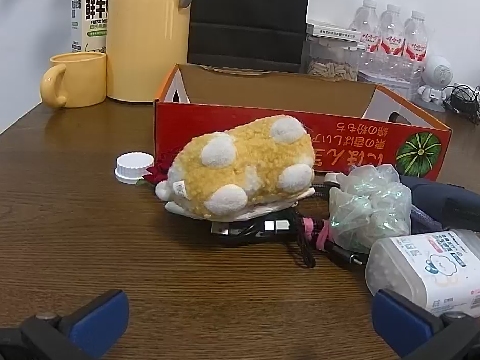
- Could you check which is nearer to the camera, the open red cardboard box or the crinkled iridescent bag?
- The crinkled iridescent bag is closest.
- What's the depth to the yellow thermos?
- The camera is 52.3 cm from the yellow thermos.
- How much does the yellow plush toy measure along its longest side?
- Best guess, 11.2 cm.
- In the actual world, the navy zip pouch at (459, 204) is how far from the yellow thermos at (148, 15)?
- It's about 50.0 cm.
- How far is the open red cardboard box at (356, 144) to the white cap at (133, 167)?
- I get 22.6 cm.
